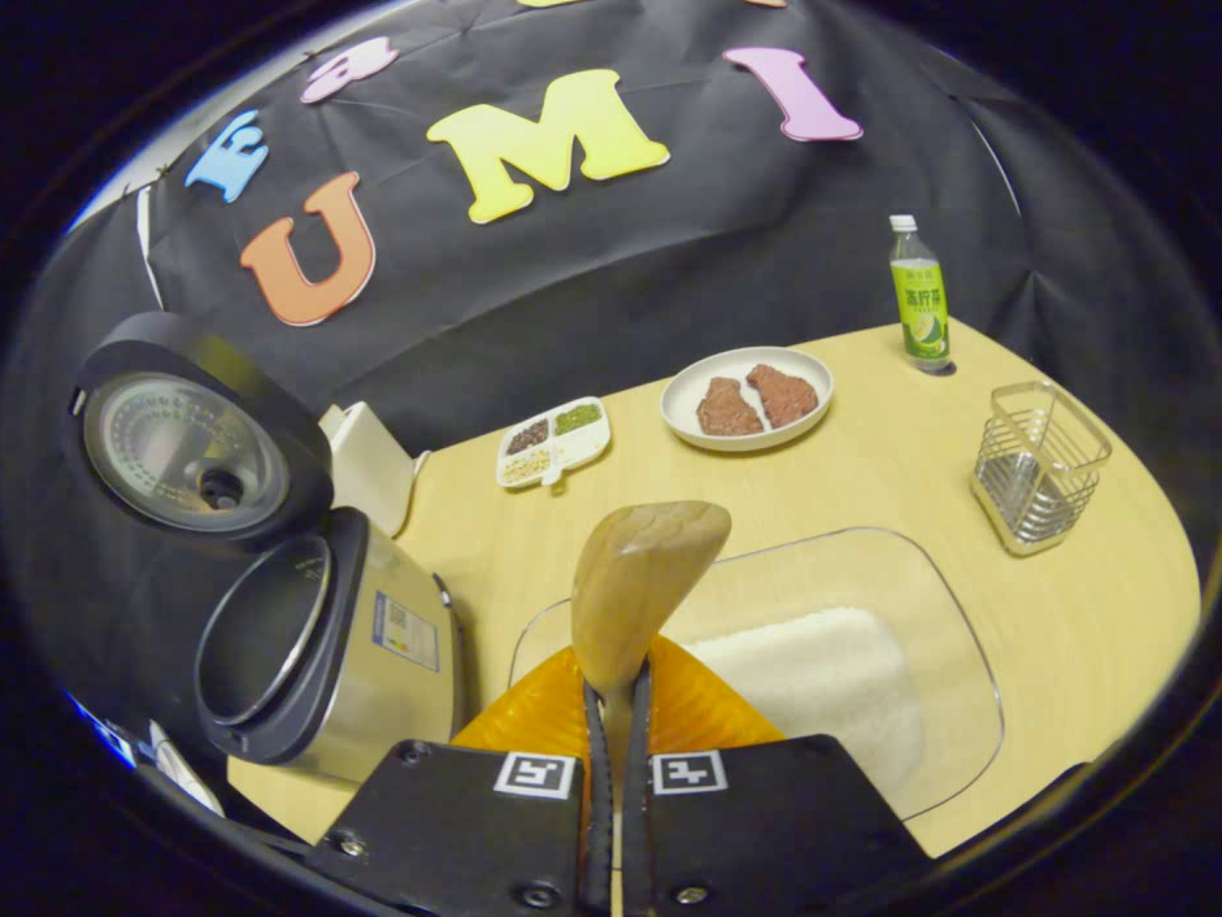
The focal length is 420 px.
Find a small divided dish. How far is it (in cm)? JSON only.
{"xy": [559, 439], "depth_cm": 54.6}
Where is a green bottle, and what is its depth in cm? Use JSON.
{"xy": [916, 270], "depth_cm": 31.0}
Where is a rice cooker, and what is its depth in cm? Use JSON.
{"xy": [327, 664], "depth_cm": 15.7}
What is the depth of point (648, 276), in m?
0.61
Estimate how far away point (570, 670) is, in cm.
11.4
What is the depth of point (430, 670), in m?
0.23
